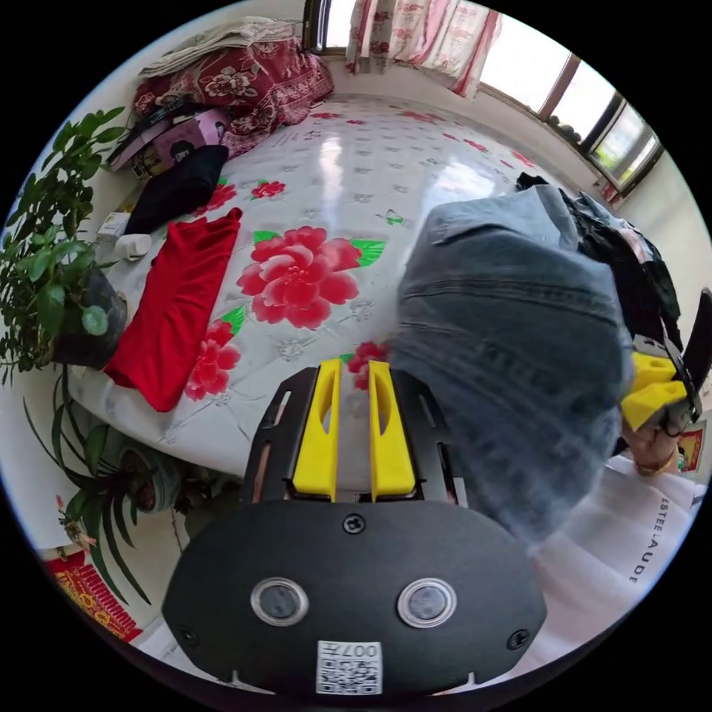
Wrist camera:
1. Let me check the distance from point (286, 282) to point (182, 439). (in mm) Roughly is fine.
269 millimeters
2. What's the depth of point (220, 347) in this frame? (in mm) Roughly is fine.
250 millimeters
3. Give me the range from the camera to point (364, 190). (in mm) Roughly is fine.
347 millimeters
4. What's the camera depth reading for point (304, 208)? (in mm) Roughly is fine.
319 millimeters
5. Which of point (226, 374) and point (392, 182) is at the front, depth-wise?
Point (226, 374)
6. Estimate how far from the lens point (286, 282) is. (in mm) Roughly is fine.
279 millimeters
7. Tell me how far into the scene point (182, 439) sits, measured from the camera. (in mm) Roughly is fine.
213 millimeters
